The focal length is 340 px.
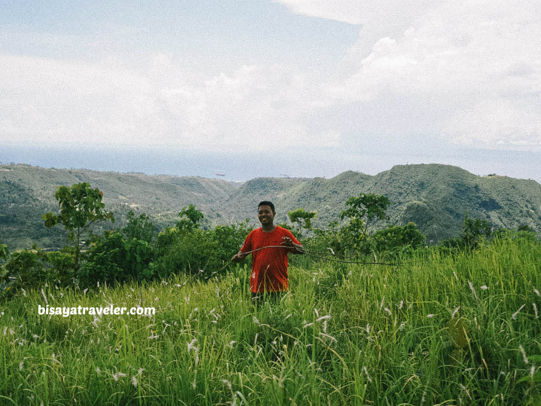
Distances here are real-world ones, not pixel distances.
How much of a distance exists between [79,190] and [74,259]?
1760mm

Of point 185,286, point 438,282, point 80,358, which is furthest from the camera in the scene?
point 185,286

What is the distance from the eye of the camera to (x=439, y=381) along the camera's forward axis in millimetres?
2663

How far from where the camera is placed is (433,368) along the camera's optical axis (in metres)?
2.68

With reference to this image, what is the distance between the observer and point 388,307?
12.3 ft

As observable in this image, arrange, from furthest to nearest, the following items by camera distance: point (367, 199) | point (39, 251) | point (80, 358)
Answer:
point (367, 199), point (39, 251), point (80, 358)

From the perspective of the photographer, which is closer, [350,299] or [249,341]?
[249,341]

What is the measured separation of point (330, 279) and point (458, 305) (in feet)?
7.78

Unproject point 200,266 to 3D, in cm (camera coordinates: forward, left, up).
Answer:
(934, 193, -175)

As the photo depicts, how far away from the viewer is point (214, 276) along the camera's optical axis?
8.40 m

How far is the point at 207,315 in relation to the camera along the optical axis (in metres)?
4.09

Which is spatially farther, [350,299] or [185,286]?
[185,286]

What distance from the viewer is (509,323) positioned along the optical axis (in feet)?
9.02

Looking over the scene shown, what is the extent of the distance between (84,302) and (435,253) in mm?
5902

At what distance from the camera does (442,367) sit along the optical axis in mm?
2833

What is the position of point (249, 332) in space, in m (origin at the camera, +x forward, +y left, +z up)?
(3.69, 0.23, -1.41)

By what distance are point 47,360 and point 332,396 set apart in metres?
2.71

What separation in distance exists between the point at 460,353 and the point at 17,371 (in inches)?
154

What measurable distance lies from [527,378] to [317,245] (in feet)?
28.7

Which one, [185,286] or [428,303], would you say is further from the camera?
[185,286]

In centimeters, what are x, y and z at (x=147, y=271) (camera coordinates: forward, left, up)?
(848, 309, -173)

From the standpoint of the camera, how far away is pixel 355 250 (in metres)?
9.77

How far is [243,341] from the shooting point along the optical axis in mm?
3362
